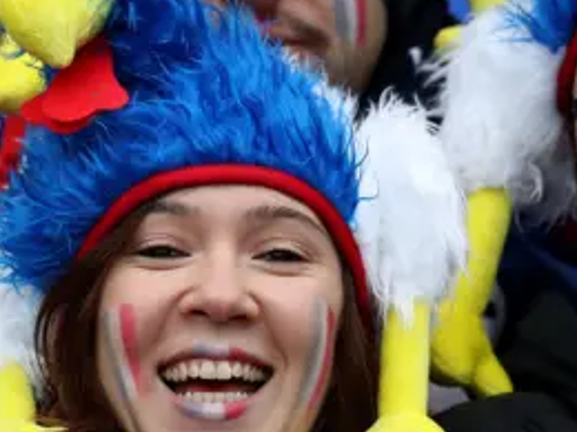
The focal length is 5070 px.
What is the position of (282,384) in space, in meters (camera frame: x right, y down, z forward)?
(-0.01, 0.25, 7.61)

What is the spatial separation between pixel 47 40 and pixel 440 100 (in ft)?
6.03

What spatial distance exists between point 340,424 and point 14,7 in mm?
831

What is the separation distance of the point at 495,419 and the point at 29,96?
91 centimetres

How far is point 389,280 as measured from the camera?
309 inches

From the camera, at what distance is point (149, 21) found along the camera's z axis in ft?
25.8

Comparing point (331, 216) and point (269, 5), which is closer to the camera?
point (331, 216)

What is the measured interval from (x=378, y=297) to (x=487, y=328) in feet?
3.65

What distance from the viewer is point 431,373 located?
27.9 ft

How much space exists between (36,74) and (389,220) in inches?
25.2

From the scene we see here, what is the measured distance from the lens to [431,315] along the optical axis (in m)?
7.98

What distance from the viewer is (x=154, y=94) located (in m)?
7.86

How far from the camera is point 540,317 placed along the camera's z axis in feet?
27.7

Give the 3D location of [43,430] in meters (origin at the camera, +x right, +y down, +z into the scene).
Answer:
(-0.36, 0.32, 7.46)

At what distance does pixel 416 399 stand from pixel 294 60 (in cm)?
82

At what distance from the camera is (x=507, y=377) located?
28.0 feet

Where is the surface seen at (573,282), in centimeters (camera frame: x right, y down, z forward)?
(52, 12, 919)

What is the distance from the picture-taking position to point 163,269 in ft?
25.0

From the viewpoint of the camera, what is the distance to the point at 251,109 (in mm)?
7780
